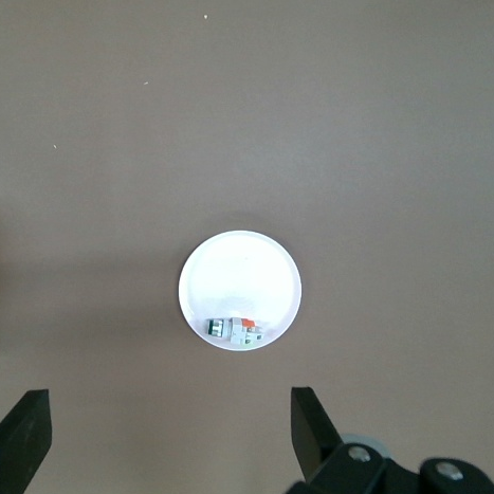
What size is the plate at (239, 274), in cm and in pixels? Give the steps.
True size ≈ 18.5 cm
Opposite edges: (179, 290), (300, 290)
Size in the image = 300 - 179 = 121 px
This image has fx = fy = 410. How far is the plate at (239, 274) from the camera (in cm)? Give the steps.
Depth = focal length · true size / size in the image = 410 · 18.5 / 121 = 62.7 cm
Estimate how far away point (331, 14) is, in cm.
58.8
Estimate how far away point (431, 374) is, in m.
0.639
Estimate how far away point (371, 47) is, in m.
0.591
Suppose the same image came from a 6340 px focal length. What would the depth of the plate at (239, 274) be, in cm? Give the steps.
Depth = focal length · true size / size in the image = 6340 · 18.5 / 121 = 969.3 cm
